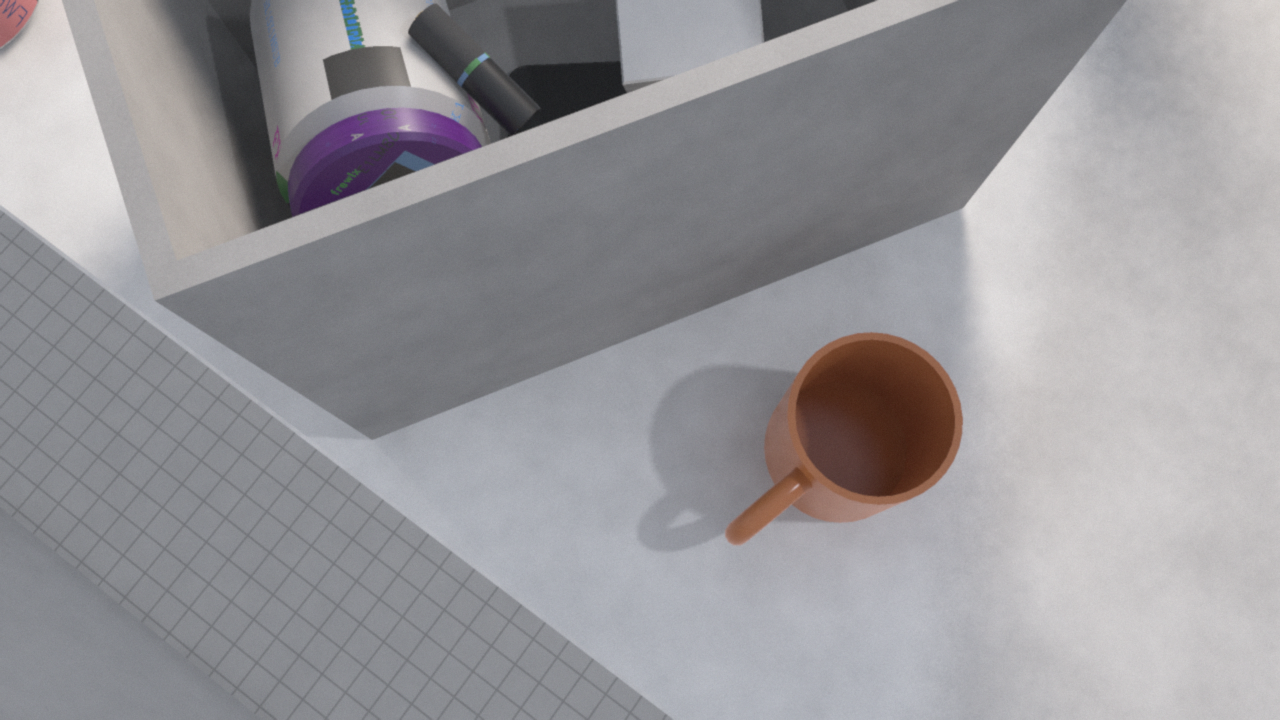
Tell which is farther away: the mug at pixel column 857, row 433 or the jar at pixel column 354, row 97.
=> The mug.
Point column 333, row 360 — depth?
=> 36.0 cm.
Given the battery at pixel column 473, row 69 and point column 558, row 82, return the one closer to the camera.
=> The battery at pixel column 473, row 69.
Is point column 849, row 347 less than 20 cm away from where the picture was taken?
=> No.
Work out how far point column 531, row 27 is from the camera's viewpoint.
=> 52.6 cm.
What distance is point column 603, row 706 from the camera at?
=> 118.1 cm.
